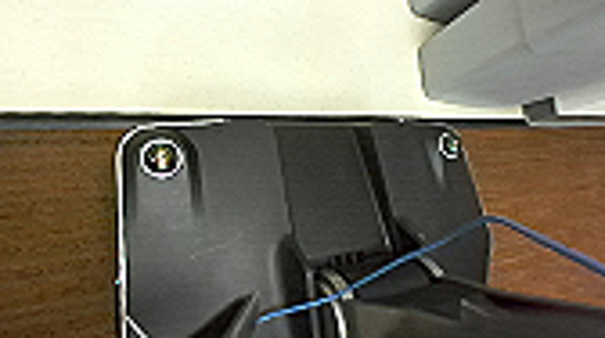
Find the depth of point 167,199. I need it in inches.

17.3

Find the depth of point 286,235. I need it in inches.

18.8

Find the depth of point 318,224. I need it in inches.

21.1

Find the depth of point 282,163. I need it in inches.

21.7

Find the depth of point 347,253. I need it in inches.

21.0

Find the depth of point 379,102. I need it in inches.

39.1

